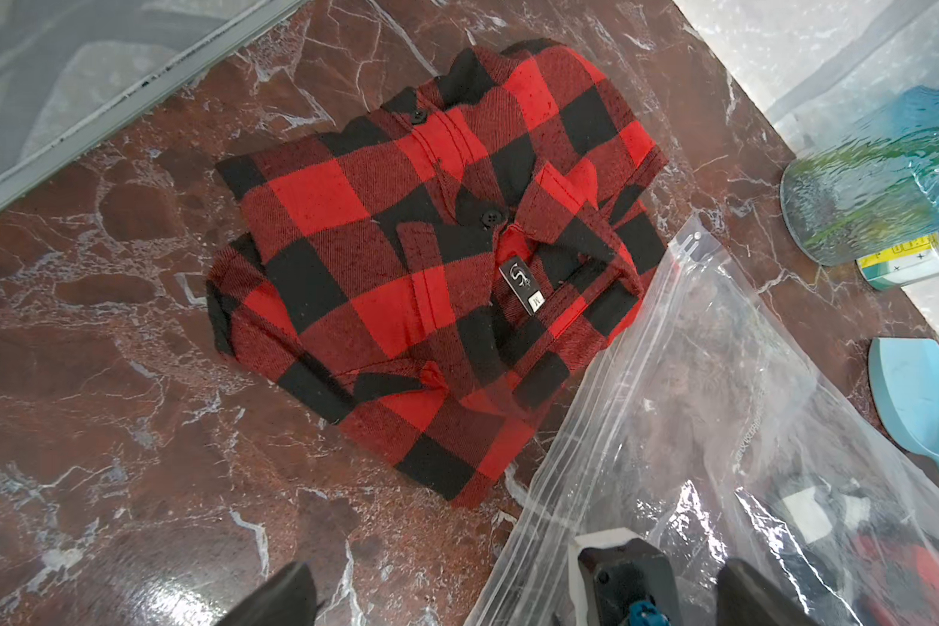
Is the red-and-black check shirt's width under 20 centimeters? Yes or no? No
